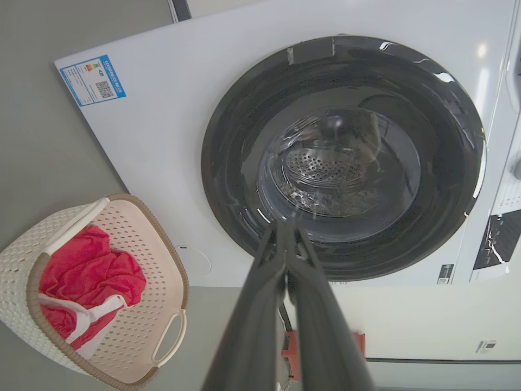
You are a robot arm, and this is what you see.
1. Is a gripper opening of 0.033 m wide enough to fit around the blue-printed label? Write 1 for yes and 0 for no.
0
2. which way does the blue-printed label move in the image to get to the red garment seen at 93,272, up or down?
down
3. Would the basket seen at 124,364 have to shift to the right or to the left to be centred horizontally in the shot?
right
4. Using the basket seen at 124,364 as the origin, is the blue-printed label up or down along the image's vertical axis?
up
